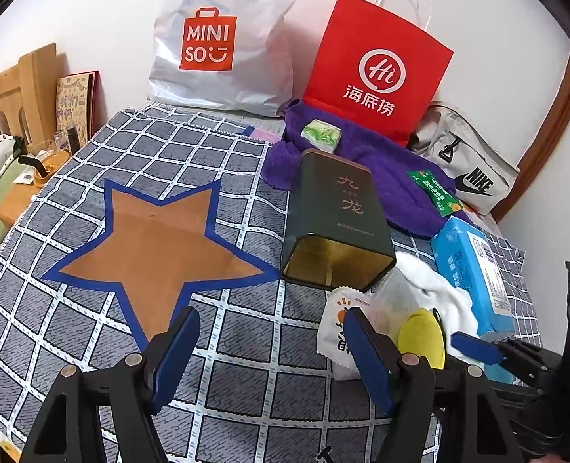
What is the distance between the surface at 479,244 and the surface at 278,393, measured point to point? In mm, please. 295
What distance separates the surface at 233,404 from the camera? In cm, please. 12.5
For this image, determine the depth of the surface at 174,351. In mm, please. 75
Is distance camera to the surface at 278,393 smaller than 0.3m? Yep
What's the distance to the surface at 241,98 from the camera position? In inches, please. 13.5
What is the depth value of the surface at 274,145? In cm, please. 26.6
